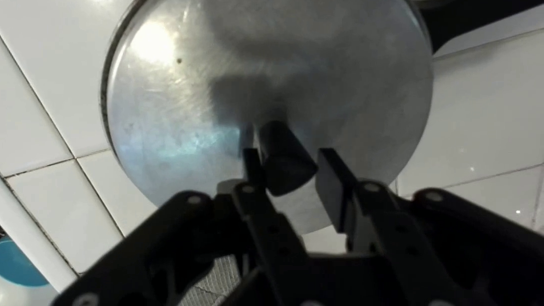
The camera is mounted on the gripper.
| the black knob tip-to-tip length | 3.2 centimetres |
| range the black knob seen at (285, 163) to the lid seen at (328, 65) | 4.6 centimetres |
